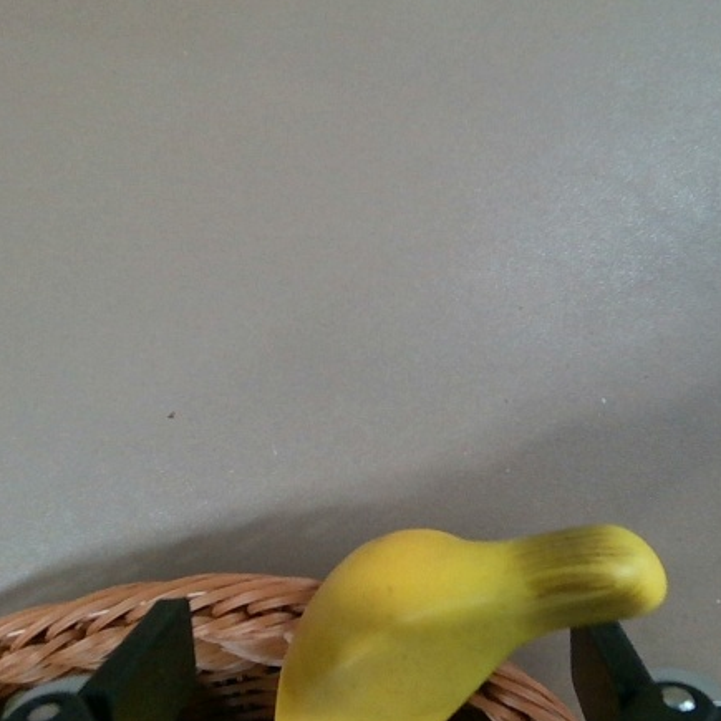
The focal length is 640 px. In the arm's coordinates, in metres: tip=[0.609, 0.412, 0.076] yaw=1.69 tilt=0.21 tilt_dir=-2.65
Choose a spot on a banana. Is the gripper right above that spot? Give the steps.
Banana: pixel (448, 637)
Going straight down, the gripper lands at: (382, 607)
Gap right in the picture ≈ 0.018 m
Gap up in the picture ≈ 0.006 m (measured in the arm's xy plane; from this camera angle, the point appears below the landing spot)
Picture right, in the arm's axes = (cos(yaw), sin(yaw)) = (cos(1.69), sin(1.69)) = (-0.119, 0.993)
Picture up, in the arm's axes = (-sin(yaw), cos(yaw)) = (-0.993, -0.119)
Move = gap right · picture right + gap up · picture up = 0.018 · (-0.119, 0.993) + 0.006 · (-0.993, -0.119) = (-0.008, 0.017) m
New position = tip + move = (0.609, 0.412) + (-0.008, 0.017) = (0.601, 0.429) m
Length of the move = √((-0.008)² + 0.017²) = 0.019 m
Lined up (within 0.02 m)? 0.019 < 0.02, so yes
